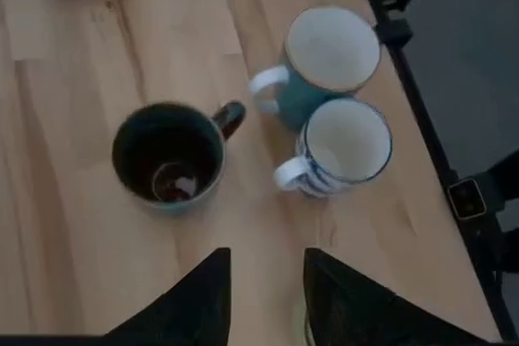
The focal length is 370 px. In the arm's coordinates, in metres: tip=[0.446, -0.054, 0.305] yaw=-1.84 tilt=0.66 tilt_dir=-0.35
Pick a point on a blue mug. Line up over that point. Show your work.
Blue mug: at (331, 55)
Where the gripper would land: (233, 308)
Gap right in the image ≈ 0.088 m
Gap up in the image ≈ 0.228 m
Image right, in the arm's axes = (cos(yaw), sin(yaw)) = (cos(-1.84), sin(-1.84)) = (-0.266, -0.964)
Image up, in the arm's axes = (-sin(yaw), cos(yaw)) = (0.964, -0.266)
Move = gap right × image right + gap up × image up = 0.088 × (-0.266, -0.964) + 0.228 × (0.964, -0.266) = (0.196, -0.145) m
Goal = tip + move = (0.446, -0.054) + (0.196, -0.145) = (0.642, -0.199) m
Distance to move = √(0.196² + (-0.145)²) = 0.244 m
Lined up already (within 0.02 m)? 0.244 ≥ 0.02, so no
